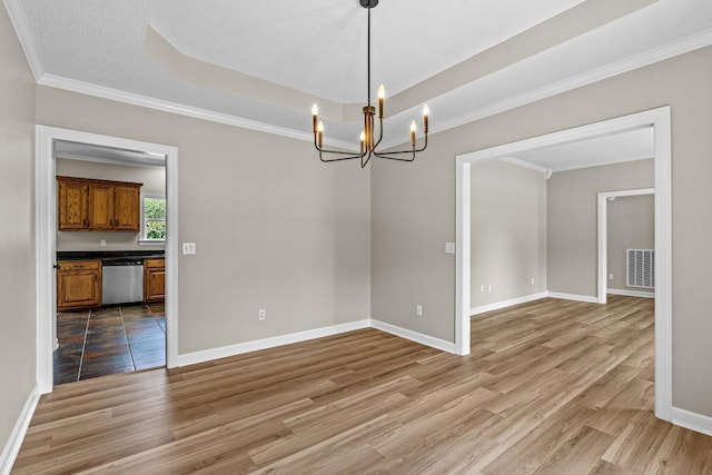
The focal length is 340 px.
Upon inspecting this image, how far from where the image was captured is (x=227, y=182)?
12.1 feet

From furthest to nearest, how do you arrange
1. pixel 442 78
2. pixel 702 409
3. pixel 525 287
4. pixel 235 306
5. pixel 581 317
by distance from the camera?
1. pixel 525 287
2. pixel 581 317
3. pixel 235 306
4. pixel 442 78
5. pixel 702 409

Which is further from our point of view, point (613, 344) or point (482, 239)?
point (482, 239)

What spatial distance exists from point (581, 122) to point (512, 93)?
631 mm

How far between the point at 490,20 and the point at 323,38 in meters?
1.20

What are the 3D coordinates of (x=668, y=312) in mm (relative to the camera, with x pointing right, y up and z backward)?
(2169, -518, -2359)

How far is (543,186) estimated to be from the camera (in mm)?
7207

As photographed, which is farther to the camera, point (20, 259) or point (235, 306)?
point (235, 306)

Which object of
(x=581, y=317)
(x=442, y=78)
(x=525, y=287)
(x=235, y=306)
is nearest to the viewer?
(x=442, y=78)

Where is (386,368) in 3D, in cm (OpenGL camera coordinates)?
(30, -130, -336)

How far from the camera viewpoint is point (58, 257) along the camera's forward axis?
589 centimetres

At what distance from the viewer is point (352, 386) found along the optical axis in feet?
9.69

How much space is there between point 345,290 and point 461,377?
194 centimetres

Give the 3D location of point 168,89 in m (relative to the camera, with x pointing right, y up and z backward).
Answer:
(-1.66, 1.31, -3.01)

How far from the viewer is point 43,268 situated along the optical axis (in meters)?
2.76

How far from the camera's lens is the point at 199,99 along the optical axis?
321cm

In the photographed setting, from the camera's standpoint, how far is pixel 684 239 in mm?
2297

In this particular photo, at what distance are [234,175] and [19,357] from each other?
2.27 metres

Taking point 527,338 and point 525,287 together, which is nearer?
point 527,338

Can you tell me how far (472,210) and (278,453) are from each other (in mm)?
4720

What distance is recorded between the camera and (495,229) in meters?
6.09

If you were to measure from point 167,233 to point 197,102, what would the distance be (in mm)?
1301

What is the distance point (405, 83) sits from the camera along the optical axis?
330cm
